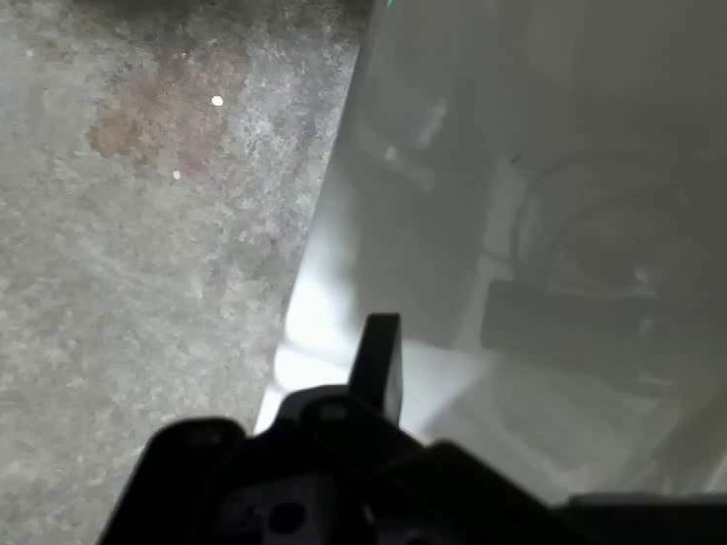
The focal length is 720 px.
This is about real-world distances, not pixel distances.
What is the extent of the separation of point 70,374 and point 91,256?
19.5 centimetres

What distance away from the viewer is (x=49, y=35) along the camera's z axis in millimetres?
1048

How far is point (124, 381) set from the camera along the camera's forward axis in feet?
3.901

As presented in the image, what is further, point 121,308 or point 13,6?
point 121,308

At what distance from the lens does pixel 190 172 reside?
1.099m

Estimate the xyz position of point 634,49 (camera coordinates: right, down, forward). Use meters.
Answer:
(0.062, -0.051, 0.157)

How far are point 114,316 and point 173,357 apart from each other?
10.7cm

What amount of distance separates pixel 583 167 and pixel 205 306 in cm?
103.3

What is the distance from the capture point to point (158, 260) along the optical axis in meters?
1.136

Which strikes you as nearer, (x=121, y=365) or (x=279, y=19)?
(x=279, y=19)

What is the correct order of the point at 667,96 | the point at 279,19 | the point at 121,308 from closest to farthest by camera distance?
the point at 667,96
the point at 279,19
the point at 121,308

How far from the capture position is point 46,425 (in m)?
1.212

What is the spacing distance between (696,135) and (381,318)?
0.084m

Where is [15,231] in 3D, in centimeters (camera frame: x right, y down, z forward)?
(-50.0, -6.1, 112.8)

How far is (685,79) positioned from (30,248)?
1.125 m

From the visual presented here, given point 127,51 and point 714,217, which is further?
point 127,51

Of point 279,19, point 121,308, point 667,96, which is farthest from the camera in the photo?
point 121,308

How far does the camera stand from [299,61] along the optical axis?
1.053 metres

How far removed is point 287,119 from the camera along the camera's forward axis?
1076 mm

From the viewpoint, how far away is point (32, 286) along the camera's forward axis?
3.775 ft

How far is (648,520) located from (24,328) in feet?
3.965

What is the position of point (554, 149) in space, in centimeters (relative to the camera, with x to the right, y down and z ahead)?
(4.6, -3.0, 16.9)

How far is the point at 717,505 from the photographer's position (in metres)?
0.091
